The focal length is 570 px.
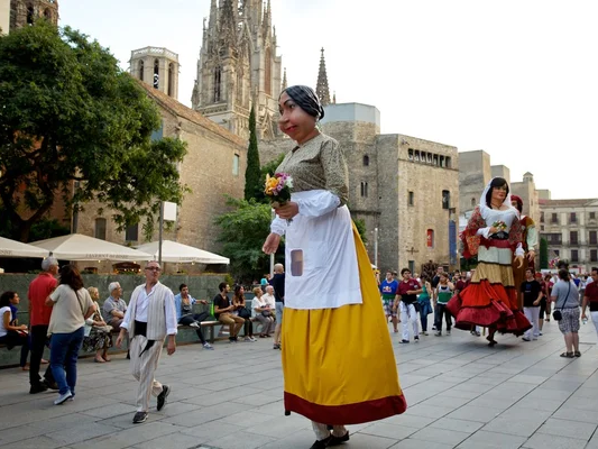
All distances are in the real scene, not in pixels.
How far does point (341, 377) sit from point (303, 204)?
1333 mm

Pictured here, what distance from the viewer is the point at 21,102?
15.7 metres

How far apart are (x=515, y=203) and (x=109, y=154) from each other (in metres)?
11.9

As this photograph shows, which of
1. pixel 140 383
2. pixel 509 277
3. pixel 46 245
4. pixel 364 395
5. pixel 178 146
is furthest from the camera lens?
pixel 178 146

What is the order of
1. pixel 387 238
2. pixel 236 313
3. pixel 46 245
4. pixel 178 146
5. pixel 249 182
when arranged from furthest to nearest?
pixel 387 238 > pixel 249 182 > pixel 178 146 > pixel 46 245 > pixel 236 313

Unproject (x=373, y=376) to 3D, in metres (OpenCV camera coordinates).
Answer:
(0.55, 1.13, 4.21)

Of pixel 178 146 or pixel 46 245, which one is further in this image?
pixel 178 146

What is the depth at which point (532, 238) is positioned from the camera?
11858 millimetres

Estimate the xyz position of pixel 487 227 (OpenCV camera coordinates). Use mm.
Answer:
(3830, 56, 11432)

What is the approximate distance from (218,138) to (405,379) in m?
31.8

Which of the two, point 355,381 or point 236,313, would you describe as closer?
point 355,381

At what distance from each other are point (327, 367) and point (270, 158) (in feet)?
181

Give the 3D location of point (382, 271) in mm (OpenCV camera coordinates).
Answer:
(8417, 4716, 57278)

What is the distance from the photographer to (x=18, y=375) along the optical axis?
9034 mm

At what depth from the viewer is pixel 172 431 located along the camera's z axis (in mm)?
5399

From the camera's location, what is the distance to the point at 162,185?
21148mm

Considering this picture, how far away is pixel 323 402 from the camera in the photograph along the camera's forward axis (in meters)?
4.24

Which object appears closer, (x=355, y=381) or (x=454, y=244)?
(x=355, y=381)

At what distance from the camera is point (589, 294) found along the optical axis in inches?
381

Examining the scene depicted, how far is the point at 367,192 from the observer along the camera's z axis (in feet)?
187

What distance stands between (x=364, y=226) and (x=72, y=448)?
1990 inches

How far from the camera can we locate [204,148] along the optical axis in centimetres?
3654

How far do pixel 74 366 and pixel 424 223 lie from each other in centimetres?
5309
